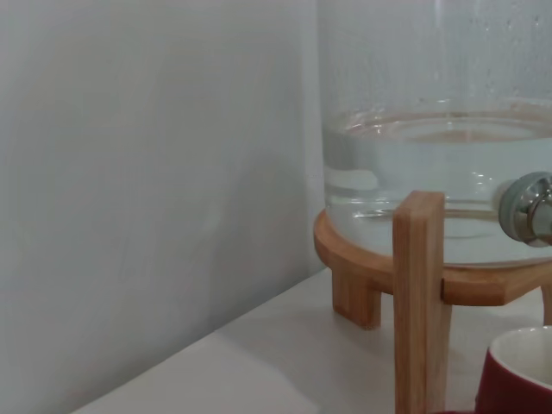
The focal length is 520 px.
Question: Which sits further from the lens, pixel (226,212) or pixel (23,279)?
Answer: pixel (226,212)

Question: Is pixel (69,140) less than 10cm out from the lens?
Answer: No

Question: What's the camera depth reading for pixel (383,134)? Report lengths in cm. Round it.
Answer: 26

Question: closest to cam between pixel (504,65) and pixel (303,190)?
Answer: pixel (504,65)

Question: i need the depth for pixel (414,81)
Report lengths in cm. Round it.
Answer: 27

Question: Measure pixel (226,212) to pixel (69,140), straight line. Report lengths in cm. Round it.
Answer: 13

